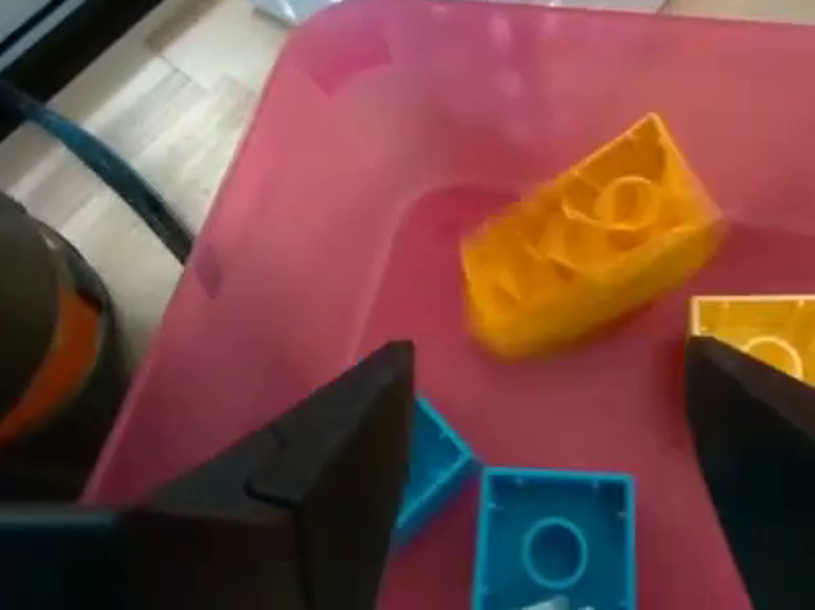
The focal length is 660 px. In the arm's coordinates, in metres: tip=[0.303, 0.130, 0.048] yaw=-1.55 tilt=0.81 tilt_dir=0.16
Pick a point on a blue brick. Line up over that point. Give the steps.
Blue brick: at (554, 549)
Going straight down, the gripper lands at: (574, 434)
Gap right in the picture ≈ -0.005 m
Gap up in the picture ≈ -0.028 m
Picture right, in the arm's axes = (cos(yaw), sin(yaw)) = (cos(-1.55), sin(-1.55)) = (0.021, -1.000)
Picture up, in the arm's axes = (-sin(yaw), cos(yaw)) = (1.000, 0.021)
Move = gap right · picture right + gap up · picture up = -0.005 · (0.021, -1.000) + (-0.028) · (1.000, 0.021) = (-0.028, 0.004) m
Goal = tip + move = (0.303, 0.130) + (-0.028, 0.004) = (0.275, 0.134) m
Length of the move = √((-0.028)² + 0.004²) = 0.028 m
Already lined up (within 0.02 m)? 0.028 ≥ 0.02, so no
